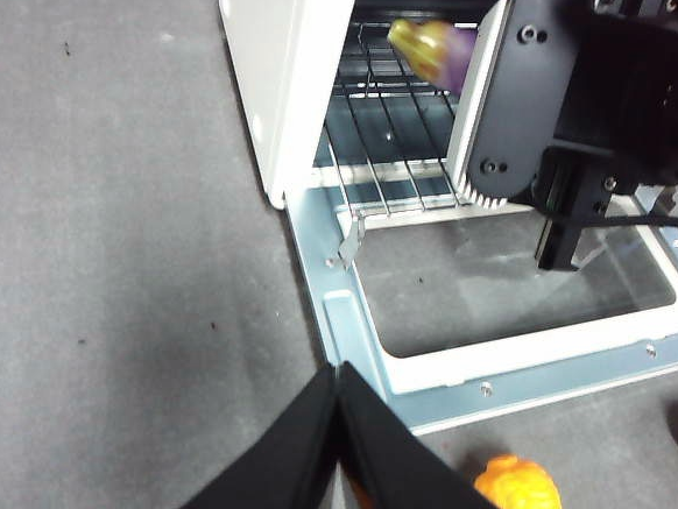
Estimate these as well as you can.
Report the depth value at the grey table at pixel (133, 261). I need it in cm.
34.2 cm
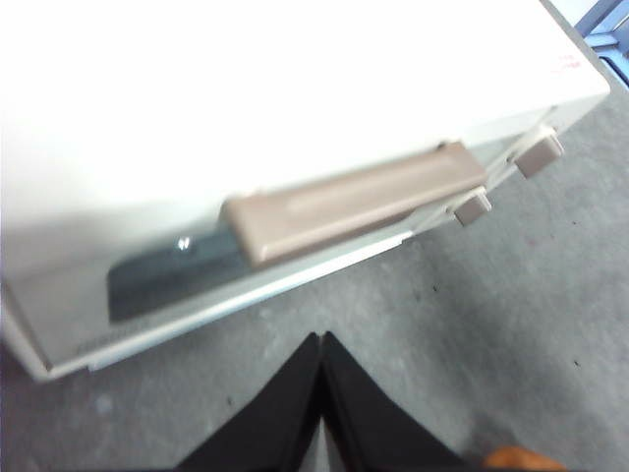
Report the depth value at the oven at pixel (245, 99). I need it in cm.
16.5 cm
